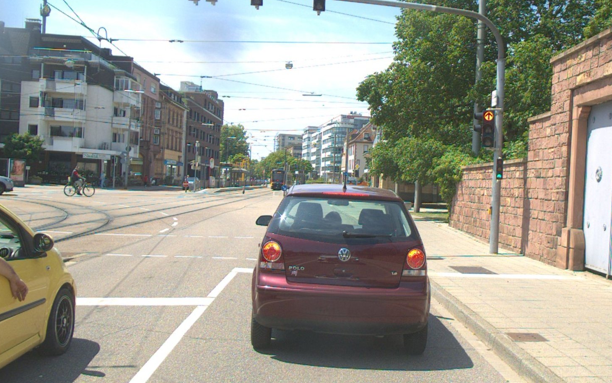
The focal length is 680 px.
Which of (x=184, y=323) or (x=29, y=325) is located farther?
(x=184, y=323)

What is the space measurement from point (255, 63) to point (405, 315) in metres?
38.5

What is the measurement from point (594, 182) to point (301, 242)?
8.06 metres

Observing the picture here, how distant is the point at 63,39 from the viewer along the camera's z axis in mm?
74715

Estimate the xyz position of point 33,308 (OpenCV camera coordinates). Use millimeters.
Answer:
(-1983, 810, 5050)

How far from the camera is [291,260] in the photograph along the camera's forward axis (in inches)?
228

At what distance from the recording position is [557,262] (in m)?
12.8

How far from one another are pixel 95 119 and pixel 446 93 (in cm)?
4974

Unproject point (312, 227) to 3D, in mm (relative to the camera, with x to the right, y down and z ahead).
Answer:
(65, 311, 6149)

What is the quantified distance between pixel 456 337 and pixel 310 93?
52.6m

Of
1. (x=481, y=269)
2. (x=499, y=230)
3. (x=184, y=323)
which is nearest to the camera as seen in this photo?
(x=184, y=323)

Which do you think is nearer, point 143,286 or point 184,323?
point 184,323

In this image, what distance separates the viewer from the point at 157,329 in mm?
6896

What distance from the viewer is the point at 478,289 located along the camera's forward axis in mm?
9426

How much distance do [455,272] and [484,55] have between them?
16.6 meters

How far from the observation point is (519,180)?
1579 centimetres

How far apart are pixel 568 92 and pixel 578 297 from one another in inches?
201

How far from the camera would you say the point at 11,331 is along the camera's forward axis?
4.80m

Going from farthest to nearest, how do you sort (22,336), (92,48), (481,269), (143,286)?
(92,48), (481,269), (143,286), (22,336)

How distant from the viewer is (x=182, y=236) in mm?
17877

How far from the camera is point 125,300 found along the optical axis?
839cm

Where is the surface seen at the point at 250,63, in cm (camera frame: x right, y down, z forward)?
(-348, -775, 4300)

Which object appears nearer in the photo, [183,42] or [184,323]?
[184,323]
